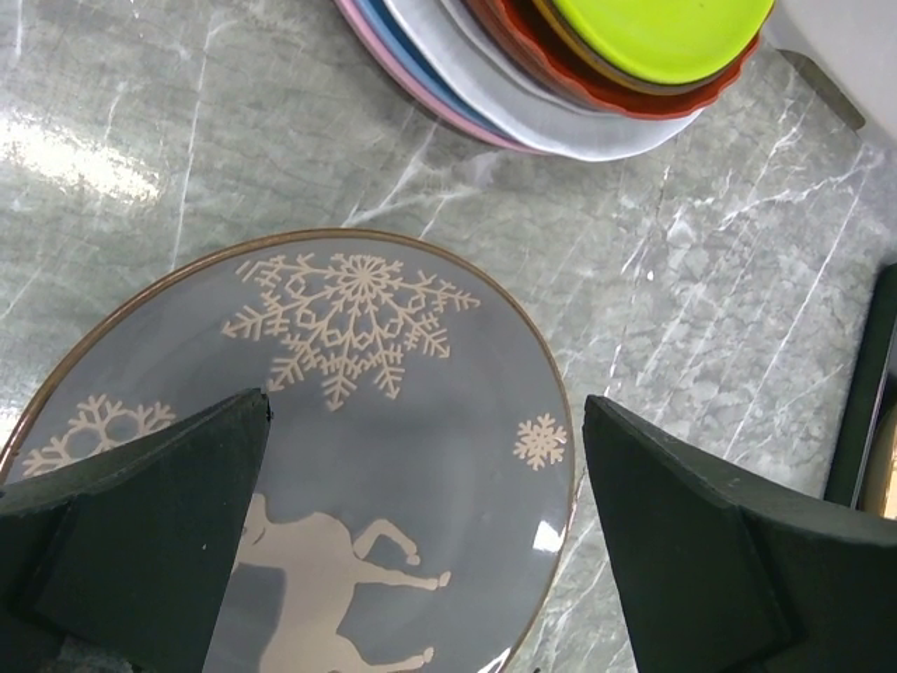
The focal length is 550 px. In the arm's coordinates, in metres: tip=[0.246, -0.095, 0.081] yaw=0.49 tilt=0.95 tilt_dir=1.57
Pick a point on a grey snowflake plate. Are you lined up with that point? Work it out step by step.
Grey snowflake plate: at (407, 529)
Going straight down, the gripper lands at: (339, 375)
Error right in the image ≈ 0.031 m
Error up in the image ≈ -0.067 m
Image right, in the arm's axes = (cos(yaw), sin(yaw)) = (cos(0.49), sin(0.49)) = (0.882, 0.471)
Image up, in the arm's axes = (-sin(yaw), cos(yaw)) = (-0.471, 0.882)
Move = error right × image right + error up × image up = 0.031 × (0.882, 0.471) + (-0.067) × (-0.471, 0.882) = (0.059, -0.044) m
New position = tip + move = (0.246, -0.095) + (0.059, -0.044) = (0.305, -0.139) m
Distance to move = √(0.059² + (-0.044)²) = 0.074 m
Lined up (within 0.02 m)? 0.074 ≥ 0.02, so no
